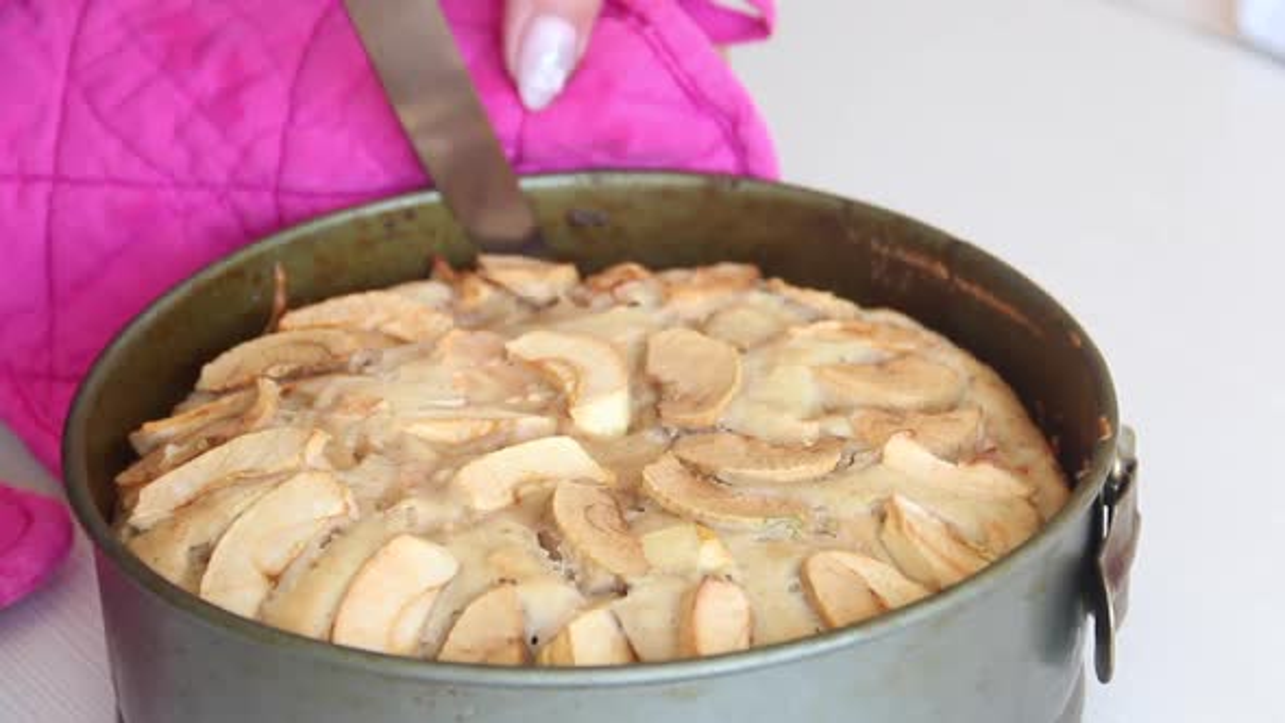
Tell me the distance from the viewpoint to the point at (597, 421). A rough figure will do. Answer in a sentence. Answer: From where the picture was taken, the point at (597, 421) is about 61 centimetres away.
Tell me the distance from the viewpoint to the metal pan latch. A rough figure will do. Answer in a sentence. Answer: From where the picture was taken, the metal pan latch is about 55 centimetres away.
Tell me the distance from the viewpoint to the apple slice at pixel (229, 469). A rough figure will do. Answer in a sentence. Answer: From where the picture was taken, the apple slice at pixel (229, 469) is about 59 centimetres away.
